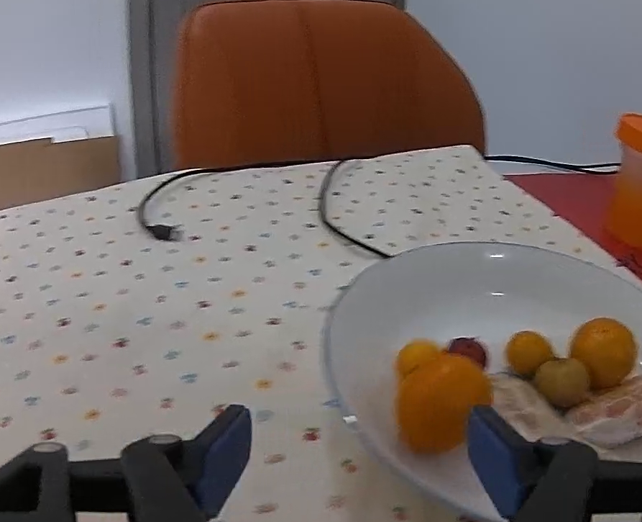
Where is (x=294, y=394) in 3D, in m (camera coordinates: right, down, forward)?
(-0.014, 0.065, 0.258)

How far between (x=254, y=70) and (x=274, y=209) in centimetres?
24.0

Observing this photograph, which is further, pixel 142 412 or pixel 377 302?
pixel 377 302

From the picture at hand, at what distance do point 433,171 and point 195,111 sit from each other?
0.248 meters

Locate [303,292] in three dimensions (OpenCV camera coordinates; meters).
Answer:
(-0.011, 0.020, 0.336)

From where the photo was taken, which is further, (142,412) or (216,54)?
(216,54)

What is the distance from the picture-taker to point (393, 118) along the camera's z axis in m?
0.727

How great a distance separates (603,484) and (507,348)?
19.3cm

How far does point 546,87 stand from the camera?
1.125m

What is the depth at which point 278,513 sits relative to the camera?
0.658 ft

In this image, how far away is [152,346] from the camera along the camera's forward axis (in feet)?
0.942

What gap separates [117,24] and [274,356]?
149.3cm

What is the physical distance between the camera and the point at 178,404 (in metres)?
0.253

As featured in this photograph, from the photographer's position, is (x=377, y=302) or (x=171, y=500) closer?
(x=171, y=500)

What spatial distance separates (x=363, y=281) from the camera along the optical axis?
0.281 m

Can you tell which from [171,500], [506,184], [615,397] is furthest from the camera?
[506,184]

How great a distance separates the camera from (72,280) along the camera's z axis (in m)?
0.341

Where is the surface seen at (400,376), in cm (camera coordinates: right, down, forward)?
(3.7, 5.3, 24.2)

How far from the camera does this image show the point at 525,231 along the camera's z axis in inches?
16.84

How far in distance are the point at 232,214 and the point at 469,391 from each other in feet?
0.889

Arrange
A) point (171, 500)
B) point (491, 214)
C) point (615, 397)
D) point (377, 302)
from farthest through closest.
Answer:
point (491, 214), point (377, 302), point (615, 397), point (171, 500)

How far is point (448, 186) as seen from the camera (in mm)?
500

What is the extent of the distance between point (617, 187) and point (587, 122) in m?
0.703
